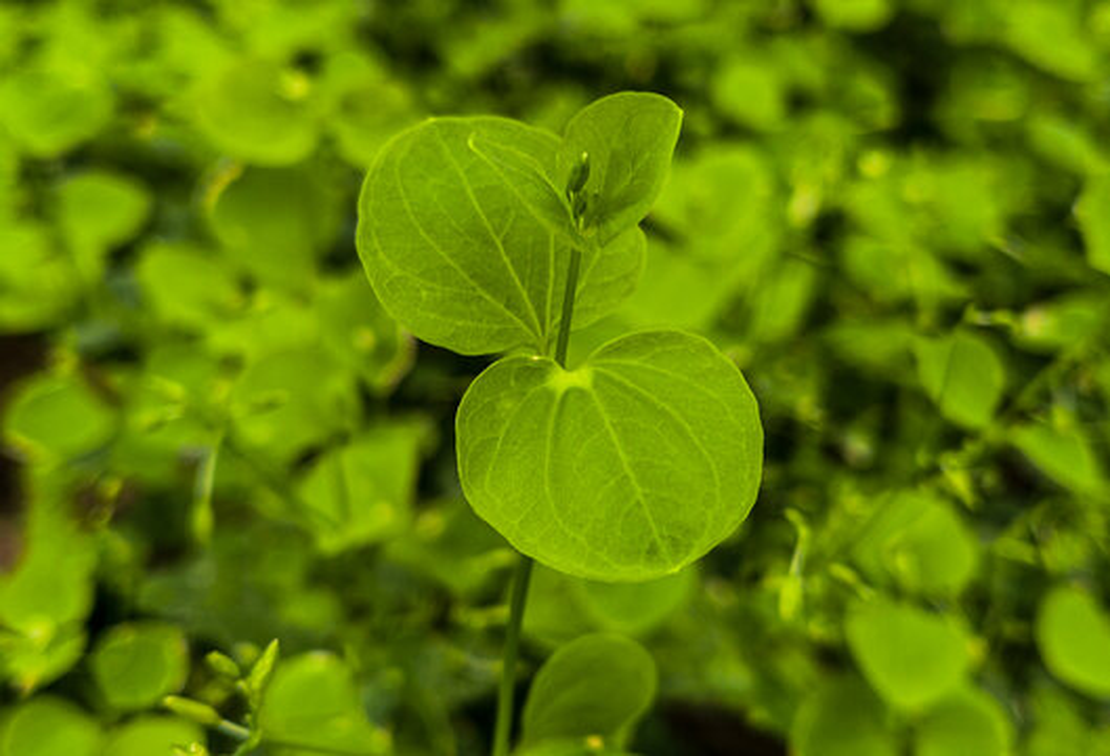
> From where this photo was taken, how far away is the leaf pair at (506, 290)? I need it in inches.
around 6.4 inches
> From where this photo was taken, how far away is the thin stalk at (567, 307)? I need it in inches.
around 6.1 inches
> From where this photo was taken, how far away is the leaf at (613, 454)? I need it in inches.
around 6.2 inches
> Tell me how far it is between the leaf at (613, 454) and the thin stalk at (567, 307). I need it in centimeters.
around 1.9 centimeters
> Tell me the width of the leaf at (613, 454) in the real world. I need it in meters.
around 0.037 meters
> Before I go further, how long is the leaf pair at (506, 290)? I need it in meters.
around 0.061 meters
